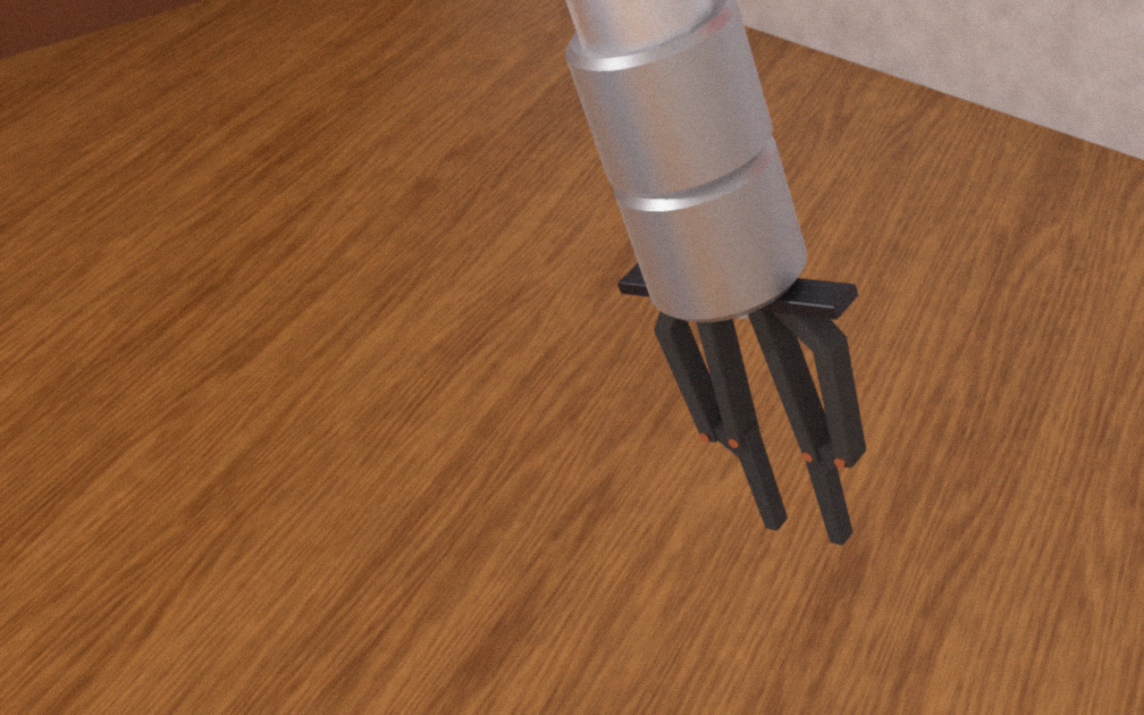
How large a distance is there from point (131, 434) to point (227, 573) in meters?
0.370

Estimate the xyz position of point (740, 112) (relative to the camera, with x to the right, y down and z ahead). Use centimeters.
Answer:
(5.9, -8.5, 57.9)

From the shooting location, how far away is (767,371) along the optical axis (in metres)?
2.293

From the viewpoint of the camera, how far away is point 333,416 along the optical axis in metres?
2.274

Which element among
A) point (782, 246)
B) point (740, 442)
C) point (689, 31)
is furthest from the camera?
point (740, 442)

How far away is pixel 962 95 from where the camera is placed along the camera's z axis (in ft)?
9.988

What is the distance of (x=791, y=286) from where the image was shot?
0.623 metres

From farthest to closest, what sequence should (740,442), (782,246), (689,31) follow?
1. (740,442)
2. (782,246)
3. (689,31)

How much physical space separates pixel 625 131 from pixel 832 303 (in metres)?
0.099

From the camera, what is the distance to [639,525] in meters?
2.013

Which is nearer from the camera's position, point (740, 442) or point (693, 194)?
point (693, 194)

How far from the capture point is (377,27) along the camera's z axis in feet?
11.840

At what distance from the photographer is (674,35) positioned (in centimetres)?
56.3

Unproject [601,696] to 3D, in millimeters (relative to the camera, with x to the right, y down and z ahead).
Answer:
(32, 359, 1763)

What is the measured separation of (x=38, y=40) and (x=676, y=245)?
10.963ft

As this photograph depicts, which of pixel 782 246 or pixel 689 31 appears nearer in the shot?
pixel 689 31

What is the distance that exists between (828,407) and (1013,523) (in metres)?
1.403

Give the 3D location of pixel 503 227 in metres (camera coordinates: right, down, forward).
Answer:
(-0.112, -0.213, 2.732)

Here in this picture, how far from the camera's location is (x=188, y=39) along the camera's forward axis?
11.904 ft

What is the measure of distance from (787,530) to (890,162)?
1.049 m

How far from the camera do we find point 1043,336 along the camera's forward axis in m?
2.319

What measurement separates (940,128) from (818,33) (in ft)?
1.471

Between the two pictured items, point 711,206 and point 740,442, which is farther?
point 740,442
